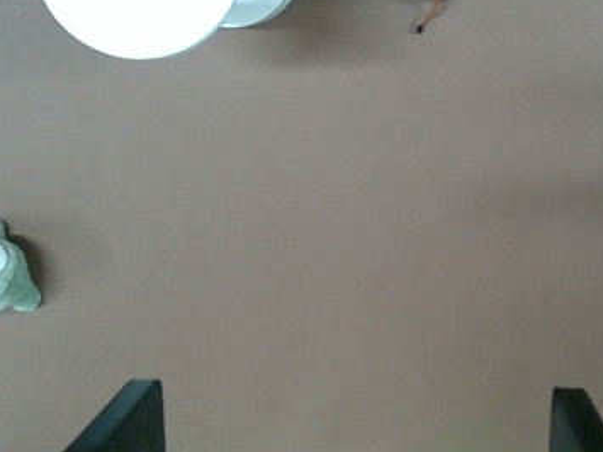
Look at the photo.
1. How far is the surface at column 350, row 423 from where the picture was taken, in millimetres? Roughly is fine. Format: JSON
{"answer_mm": 732}
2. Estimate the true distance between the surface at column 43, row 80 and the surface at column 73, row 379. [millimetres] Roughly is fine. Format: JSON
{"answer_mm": 324}
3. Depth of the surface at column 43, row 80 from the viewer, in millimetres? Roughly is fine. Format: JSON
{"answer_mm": 660}
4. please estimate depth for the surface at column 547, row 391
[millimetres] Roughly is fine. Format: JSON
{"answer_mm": 680}
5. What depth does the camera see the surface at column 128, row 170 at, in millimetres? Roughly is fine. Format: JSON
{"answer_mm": 676}
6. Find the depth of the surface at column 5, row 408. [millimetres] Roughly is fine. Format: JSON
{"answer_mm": 796}
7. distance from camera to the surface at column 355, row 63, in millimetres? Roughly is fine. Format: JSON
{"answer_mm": 603}
